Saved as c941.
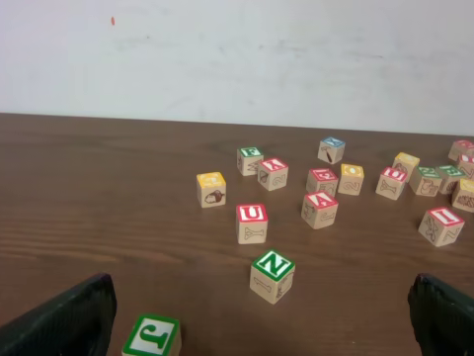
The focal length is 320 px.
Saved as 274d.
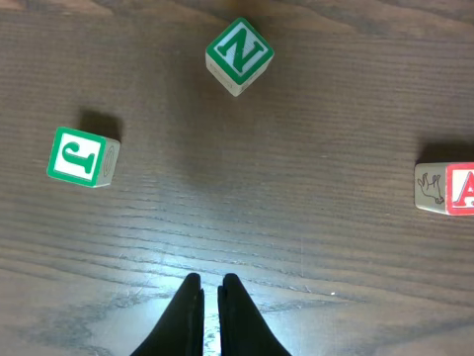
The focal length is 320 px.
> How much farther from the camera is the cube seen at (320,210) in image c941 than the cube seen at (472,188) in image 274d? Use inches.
6.1 inches
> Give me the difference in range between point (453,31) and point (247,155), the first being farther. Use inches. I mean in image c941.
3.1 inches
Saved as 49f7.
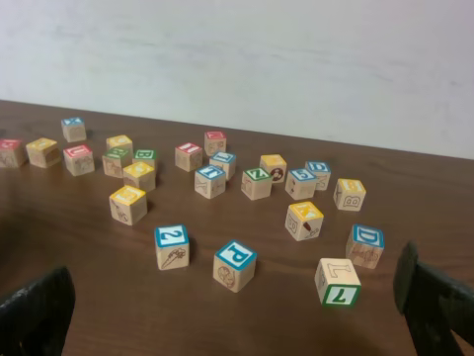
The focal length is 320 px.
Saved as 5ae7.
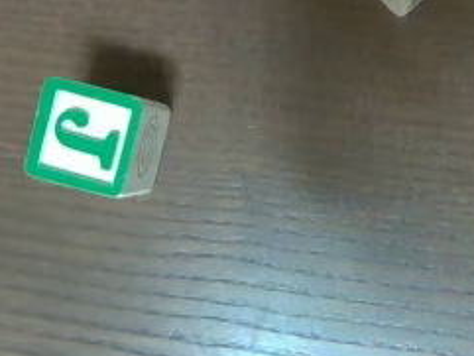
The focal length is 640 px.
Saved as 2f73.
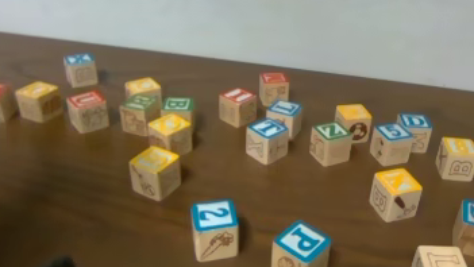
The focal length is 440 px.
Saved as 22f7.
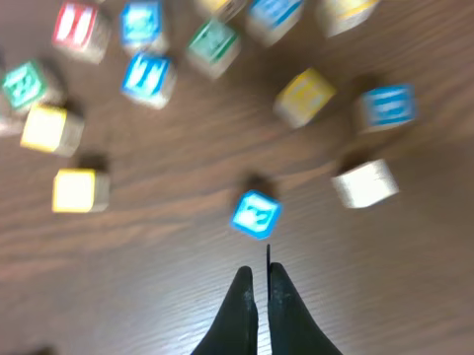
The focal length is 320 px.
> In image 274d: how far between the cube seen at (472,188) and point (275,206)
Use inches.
4.5 inches
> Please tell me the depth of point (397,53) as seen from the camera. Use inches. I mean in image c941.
21.6 inches
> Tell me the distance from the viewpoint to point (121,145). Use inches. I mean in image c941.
20.7 inches
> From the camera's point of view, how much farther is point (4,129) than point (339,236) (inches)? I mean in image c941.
8.0 inches
